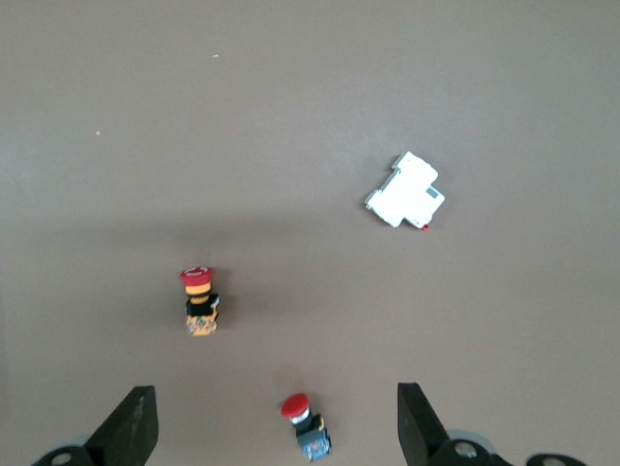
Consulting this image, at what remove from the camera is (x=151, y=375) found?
1.713ft

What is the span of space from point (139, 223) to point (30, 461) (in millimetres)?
366

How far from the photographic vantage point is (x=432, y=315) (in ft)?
1.683

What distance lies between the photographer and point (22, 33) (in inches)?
18.39

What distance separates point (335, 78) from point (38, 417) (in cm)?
58.0

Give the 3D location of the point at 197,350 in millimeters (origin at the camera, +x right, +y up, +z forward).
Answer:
(-144, -150, 518)

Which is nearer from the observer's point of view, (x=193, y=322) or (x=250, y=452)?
(x=193, y=322)

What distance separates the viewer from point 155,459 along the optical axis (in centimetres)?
53.9

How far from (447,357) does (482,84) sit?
0.334m

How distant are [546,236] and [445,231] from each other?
0.405 ft

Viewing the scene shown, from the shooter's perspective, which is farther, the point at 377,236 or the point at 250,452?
the point at 250,452

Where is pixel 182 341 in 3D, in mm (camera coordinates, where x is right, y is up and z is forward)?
(-163, -139, 516)

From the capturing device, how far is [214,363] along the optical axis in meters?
0.521

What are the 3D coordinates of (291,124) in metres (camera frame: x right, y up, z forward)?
(-0.022, 0.127, 0.483)

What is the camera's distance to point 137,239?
0.499 m

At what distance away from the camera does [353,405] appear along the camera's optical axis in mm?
528

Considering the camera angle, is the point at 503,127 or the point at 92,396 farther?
the point at 92,396

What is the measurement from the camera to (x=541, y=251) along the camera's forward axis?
50.2cm

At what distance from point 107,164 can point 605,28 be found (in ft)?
1.955

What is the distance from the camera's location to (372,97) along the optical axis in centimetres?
47.9

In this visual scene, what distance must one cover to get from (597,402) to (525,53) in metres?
0.449
